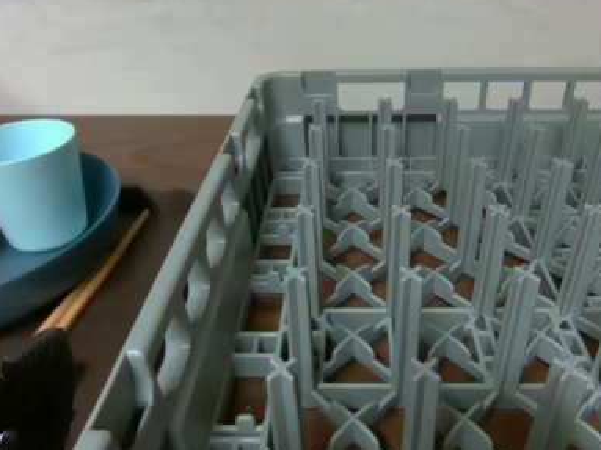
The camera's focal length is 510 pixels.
For alignment with the light blue cup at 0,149, what lateral step should the arm take, in centimetres? Reply in plain English.
Answer:
My estimate is 25.8 cm to the left.
Which way is the wooden chopstick at 74,309 from the fingertips, left or right, and how far, in centimetres? Reply in plain English.
Answer:
That's 17.6 cm to the left.
Would the hand remain short of the wooden chopstick at 74,309 following a 10 cm forward move along its axis?
Answer:
Yes.
How far is the light blue cup in front of your fingers, counting only the gripper's forward direction, in centimetres? Reply in plain English.
Answer:
About 28.0 cm, forward only.
